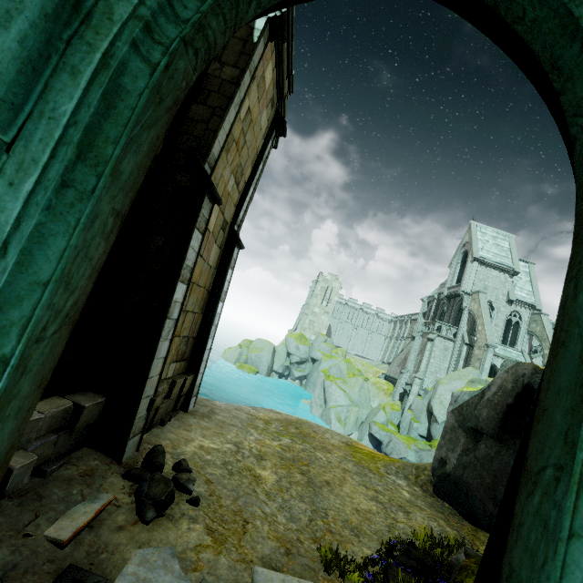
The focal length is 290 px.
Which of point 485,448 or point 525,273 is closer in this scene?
point 485,448

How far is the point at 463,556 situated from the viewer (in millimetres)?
5680

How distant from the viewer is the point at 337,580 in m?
4.77

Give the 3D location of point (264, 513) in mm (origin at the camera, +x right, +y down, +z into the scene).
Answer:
(-536, 4423, 5812)

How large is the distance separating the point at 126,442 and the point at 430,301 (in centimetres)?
4395

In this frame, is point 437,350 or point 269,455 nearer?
point 269,455

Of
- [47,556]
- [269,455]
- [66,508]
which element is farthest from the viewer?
[269,455]

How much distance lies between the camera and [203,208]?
6.37 meters

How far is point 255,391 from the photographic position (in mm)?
43281

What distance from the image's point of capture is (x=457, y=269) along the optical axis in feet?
120

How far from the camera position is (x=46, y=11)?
2.15 ft

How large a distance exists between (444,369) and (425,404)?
20.8 feet

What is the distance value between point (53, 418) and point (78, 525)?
1530mm

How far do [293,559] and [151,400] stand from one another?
3867 millimetres

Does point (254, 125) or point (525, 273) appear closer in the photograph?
point (254, 125)

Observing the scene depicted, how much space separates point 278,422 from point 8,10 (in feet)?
44.0

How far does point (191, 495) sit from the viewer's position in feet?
17.8

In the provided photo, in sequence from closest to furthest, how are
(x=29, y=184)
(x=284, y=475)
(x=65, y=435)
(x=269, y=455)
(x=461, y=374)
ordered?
1. (x=29, y=184)
2. (x=65, y=435)
3. (x=284, y=475)
4. (x=269, y=455)
5. (x=461, y=374)

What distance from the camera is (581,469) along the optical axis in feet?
2.17

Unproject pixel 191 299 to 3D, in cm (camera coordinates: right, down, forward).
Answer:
(-278, 22, 812)

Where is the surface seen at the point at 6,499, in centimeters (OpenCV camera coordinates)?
(-372, 272, 381)

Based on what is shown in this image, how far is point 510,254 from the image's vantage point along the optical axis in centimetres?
3438

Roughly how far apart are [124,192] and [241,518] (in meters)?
6.38
